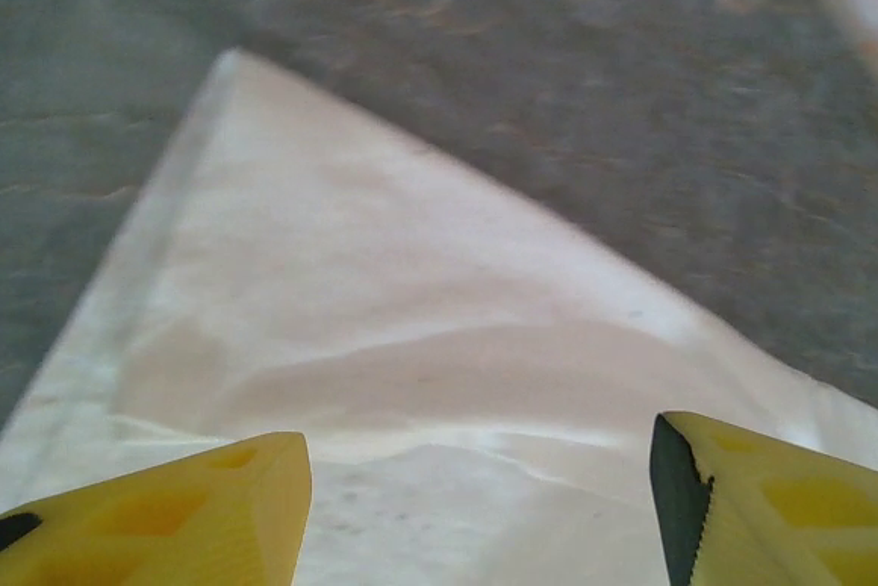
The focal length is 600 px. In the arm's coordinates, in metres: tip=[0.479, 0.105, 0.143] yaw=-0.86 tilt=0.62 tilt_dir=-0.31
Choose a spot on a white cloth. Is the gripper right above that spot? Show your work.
White cloth: pixel (312, 274)
Going straight down, the gripper lands at: (284, 282)
Error right in the image ≈ 0.009 m
Error up in the image ≈ 0.001 m
Image right, in the arm's axes = (cos(yaw), sin(yaw)) = (cos(-0.86), sin(-0.86)) = (0.652, -0.758)
Image up, in the arm's axes = (-sin(yaw), cos(yaw)) = (0.758, 0.652)
Move = error right × image right + error up × image up = 0.009 × (0.652, -0.758) + 0.001 × (0.758, 0.652) = (0.007, -0.006) m
Goal = tip + move = (0.479, 0.105) + (0.007, -0.006) = (0.486, 0.099) m
Length of the move = √(0.007² + (-0.006)²) = 0.009 m
Lined up (within 0.02 m)? 0.009 < 0.02, so yes
